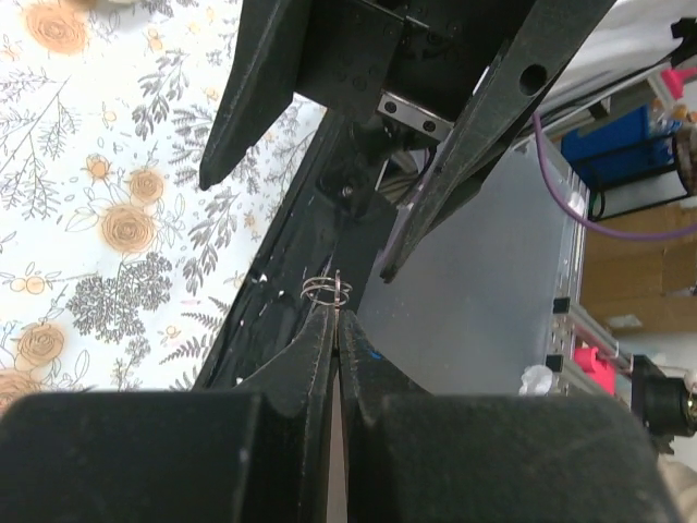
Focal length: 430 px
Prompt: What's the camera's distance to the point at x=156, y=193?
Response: 36.9 cm

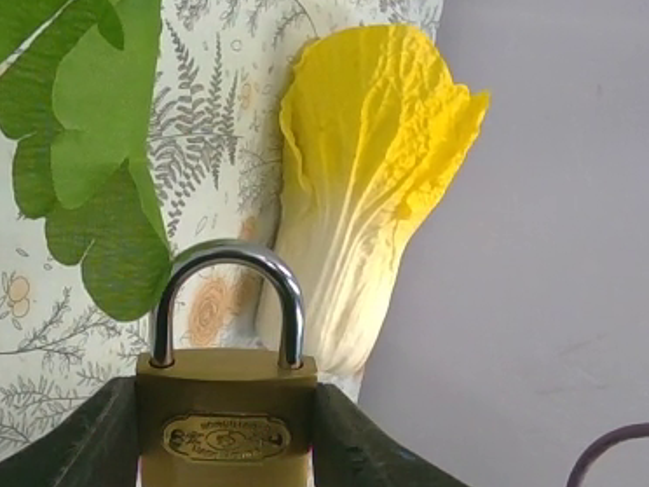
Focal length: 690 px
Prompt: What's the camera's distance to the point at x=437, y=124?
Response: 39.7 cm

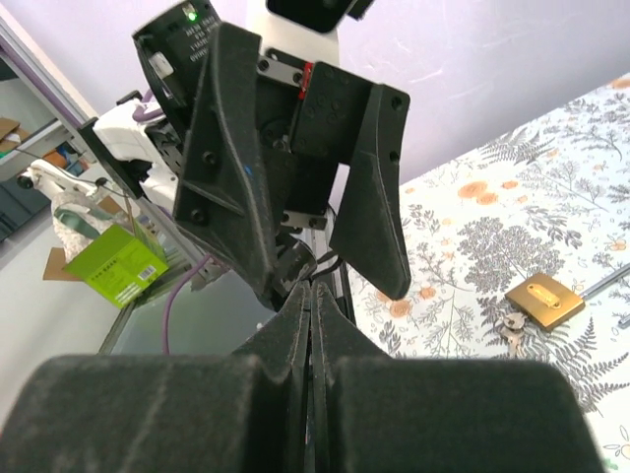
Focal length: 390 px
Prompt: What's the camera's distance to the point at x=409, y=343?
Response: 44.1 cm

